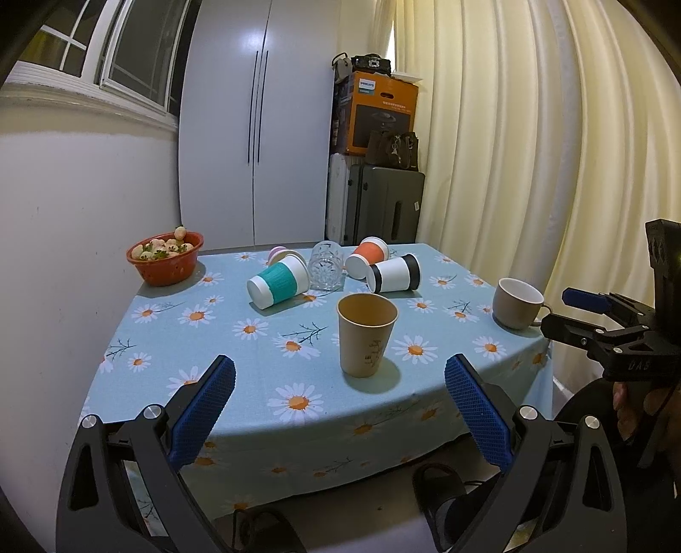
With respect to the beige mug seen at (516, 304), is the brown paper cup seen at (367, 317) on the right or the left as seen in the photo?
(A) left (B) right
(A)
Keeping the beige mug where it is, which way must the teal-banded cup seen at (284, 279) be moved to reach it, right or left?
(A) right (B) left
(A)
Does the brown paper cup seen at (367, 317) come in wider than 0.1 m?
(A) Yes (B) No
(B)
Is the teal-banded cup seen at (284, 279) over 0.1 m across?
(A) Yes (B) No
(B)
